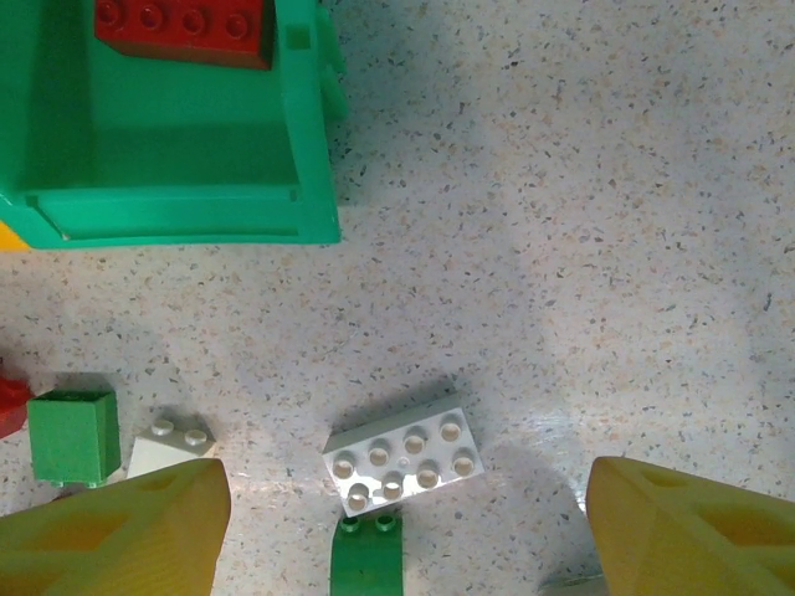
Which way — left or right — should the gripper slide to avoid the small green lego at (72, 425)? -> Right.
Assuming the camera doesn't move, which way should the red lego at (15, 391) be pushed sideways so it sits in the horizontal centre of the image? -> Right.
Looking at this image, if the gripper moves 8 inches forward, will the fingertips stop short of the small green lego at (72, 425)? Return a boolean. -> False
